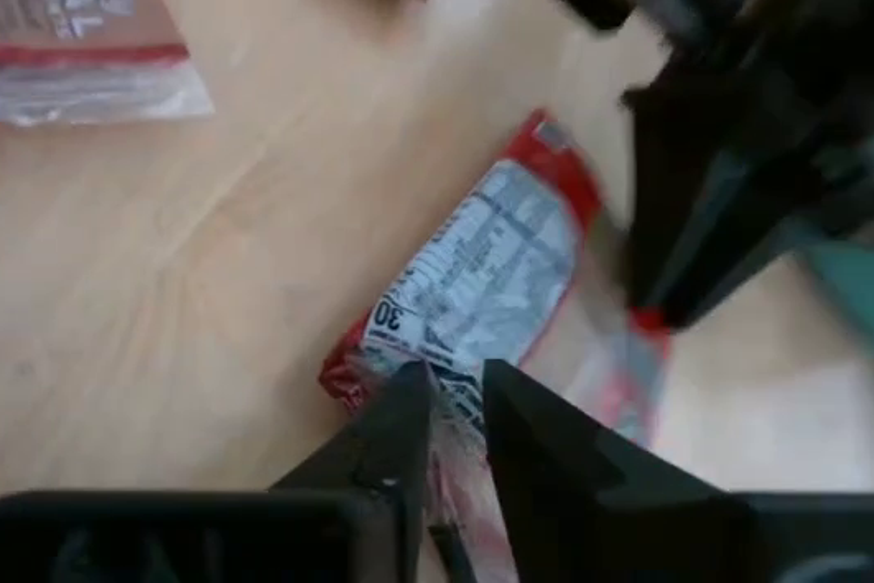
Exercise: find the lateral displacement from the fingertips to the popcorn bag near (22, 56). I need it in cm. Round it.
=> 8 centimeters to the left
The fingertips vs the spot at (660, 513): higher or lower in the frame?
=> higher
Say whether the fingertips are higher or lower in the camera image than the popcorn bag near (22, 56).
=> lower
